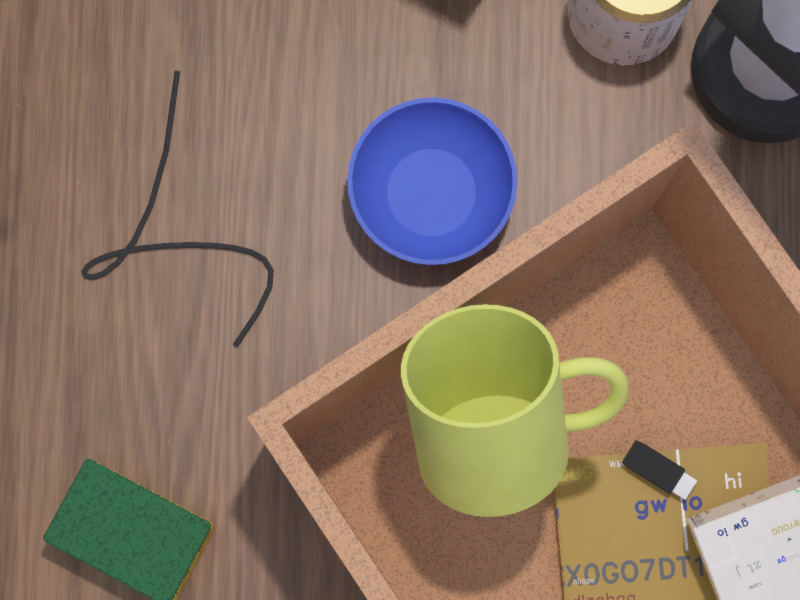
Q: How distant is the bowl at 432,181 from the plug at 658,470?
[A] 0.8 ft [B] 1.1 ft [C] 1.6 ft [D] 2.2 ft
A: A
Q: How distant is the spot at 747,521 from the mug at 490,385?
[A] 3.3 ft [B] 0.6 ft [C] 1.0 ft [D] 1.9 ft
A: B
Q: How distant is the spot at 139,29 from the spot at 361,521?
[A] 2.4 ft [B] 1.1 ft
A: B
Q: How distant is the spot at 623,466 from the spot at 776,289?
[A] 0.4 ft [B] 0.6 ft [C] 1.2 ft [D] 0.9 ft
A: B
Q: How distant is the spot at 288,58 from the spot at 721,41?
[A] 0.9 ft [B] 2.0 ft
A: A
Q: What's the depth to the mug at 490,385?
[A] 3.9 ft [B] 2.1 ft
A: A
